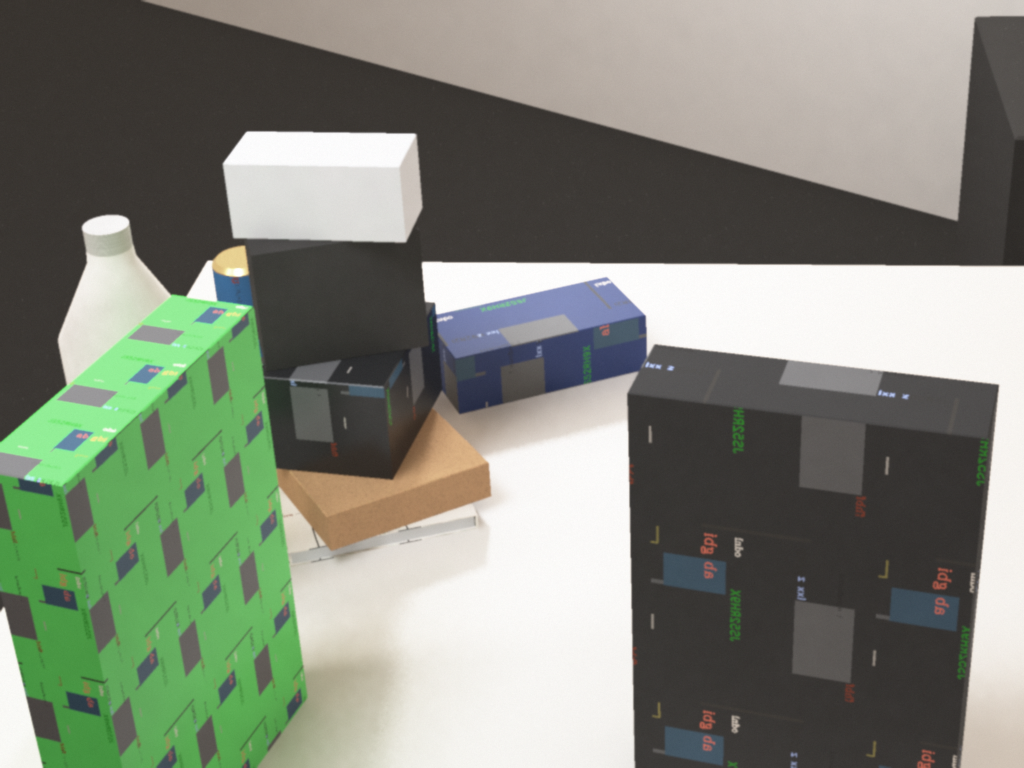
distance from pixel (302,309) to the box located at (324,186) is roughly 3.9 inches
In this image, the depth of the box located at (324,186) is roughly 50.8 inches.
The direct distance between pixel (992,215) and pixel (230,385) works out to 66.2 inches.
The distance from the camera to pixel (75,659) is 38.0 inches.
Of pixel (232,421) and pixel (302,309), the one sitting further away is pixel (302,309).
Taking depth into account, pixel (815,478) and pixel (232,421) are 13.6 inches apart.
From pixel (775,572) to pixel (75,659) it is 15.4 inches.
The camera is separated from pixel (775,572) by 39.7 inches.
